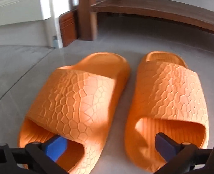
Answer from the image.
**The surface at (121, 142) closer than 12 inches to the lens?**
yes

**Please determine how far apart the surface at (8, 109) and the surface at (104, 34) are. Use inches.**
around 14.8 inches

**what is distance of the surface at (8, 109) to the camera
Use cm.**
around 26.5 centimetres

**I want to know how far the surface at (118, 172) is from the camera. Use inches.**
around 6.9 inches

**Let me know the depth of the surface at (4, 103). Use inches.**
around 11.0 inches

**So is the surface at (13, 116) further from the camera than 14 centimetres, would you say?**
yes

